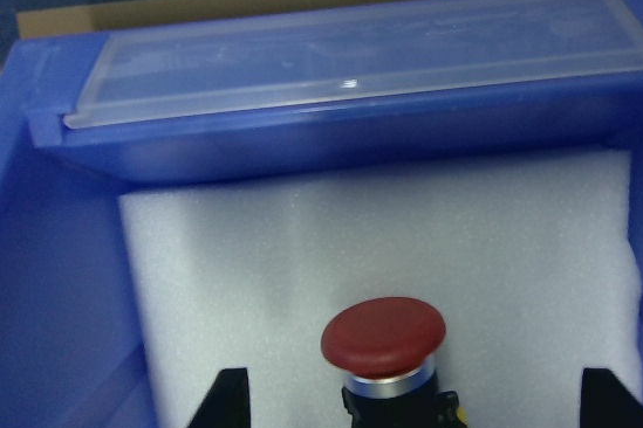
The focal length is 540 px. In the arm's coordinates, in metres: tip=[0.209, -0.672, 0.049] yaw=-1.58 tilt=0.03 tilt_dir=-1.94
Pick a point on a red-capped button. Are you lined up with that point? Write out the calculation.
Red-capped button: at (383, 337)
Going straight down, the gripper lands at: (420, 379)
Error right in the image ≈ -0.010 m
Error up in the image ≈ 0.014 m
Image right, in the arm's axes = (cos(yaw), sin(yaw)) = (cos(-1.58), sin(-1.58)) = (-0.009, -1.000)
Image up, in the arm's axes = (-sin(yaw), cos(yaw)) = (1.000, -0.009)
Move = error right · image right + error up · image up = -0.010 · (-0.009, -1.000) + 0.014 · (1.000, -0.009) = (0.014, 0.010) m
Target = tip + move = (0.209, -0.672) + (0.014, 0.010) = (0.223, -0.662) m
Length of the move = √(0.014² + 0.010²) = 0.017 m
Lined up (within 0.02 m)? 0.017 < 0.02, so yes
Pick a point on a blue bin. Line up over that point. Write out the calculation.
Blue bin: at (634, 64)
Going straight down, the gripper lands at: (420, 379)
Error right in the image ≈ 0.056 m
Error up in the image ≈ 0.090 m
Image right, in the arm's axes = (cos(yaw), sin(yaw)) = (cos(-1.58), sin(-1.58)) = (-0.009, -1.000)
Image up, in the arm's axes = (-sin(yaw), cos(yaw)) = (1.000, -0.009)
Move = error right · image right + error up · image up = 0.056 · (-0.009, -1.000) + 0.090 · (1.000, -0.009) = (0.089, -0.057) m
Target = tip + move = (0.209, -0.672) + (0.089, -0.057) = (0.298, -0.729) m
Length of the move = √(0.089² + (-0.057)²) = 0.106 m
Lined up before moving (within 0.02 m)? 0.106 ≥ 0.02, so no
